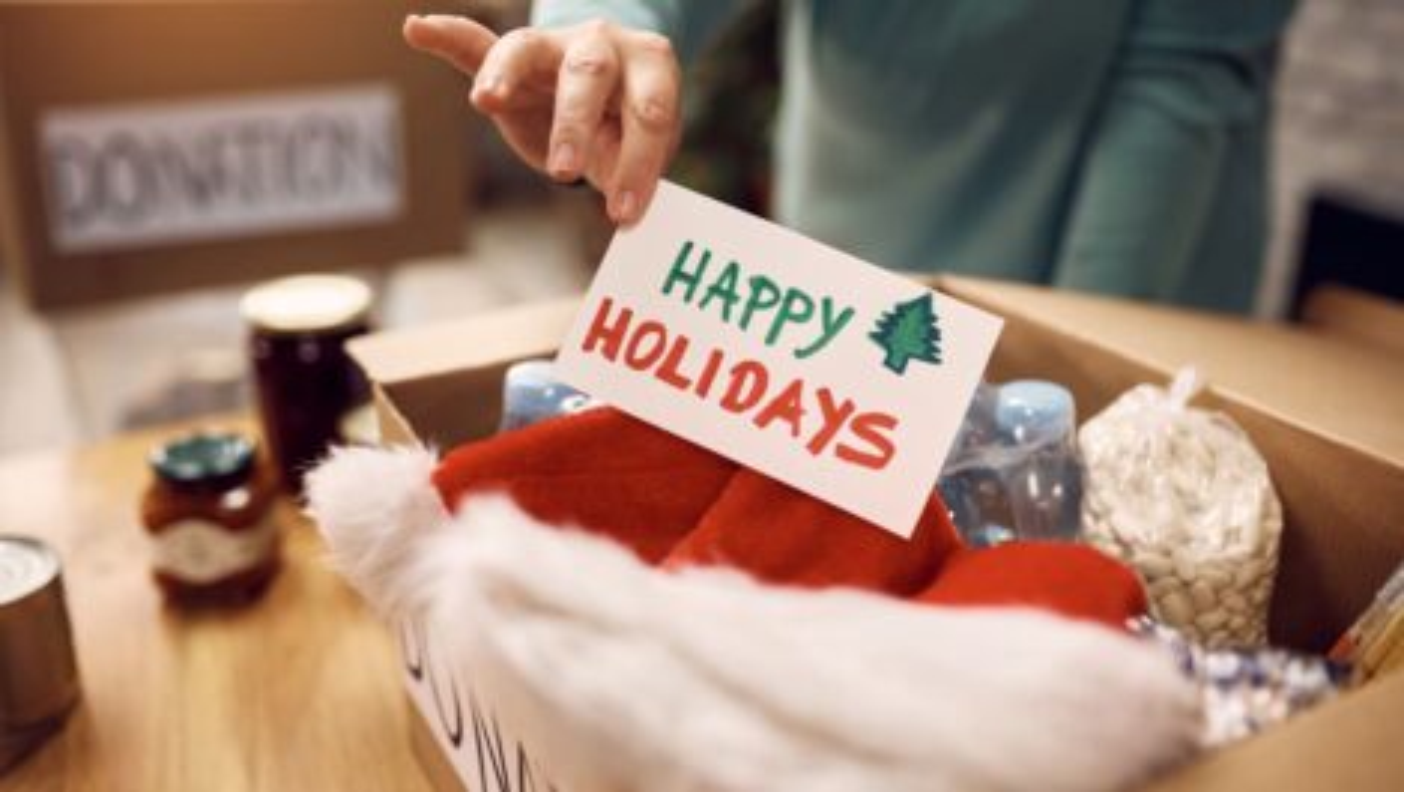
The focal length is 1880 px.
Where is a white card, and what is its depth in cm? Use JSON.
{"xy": [781, 354], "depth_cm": 78.2}
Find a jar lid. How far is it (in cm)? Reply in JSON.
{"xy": [306, 303], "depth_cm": 115.7}
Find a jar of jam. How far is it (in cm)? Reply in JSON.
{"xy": [306, 363], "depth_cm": 113.0}
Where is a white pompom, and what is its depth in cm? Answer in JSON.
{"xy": [374, 515], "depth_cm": 73.4}
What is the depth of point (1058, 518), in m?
0.883
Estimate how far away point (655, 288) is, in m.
0.805
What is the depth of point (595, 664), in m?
0.641
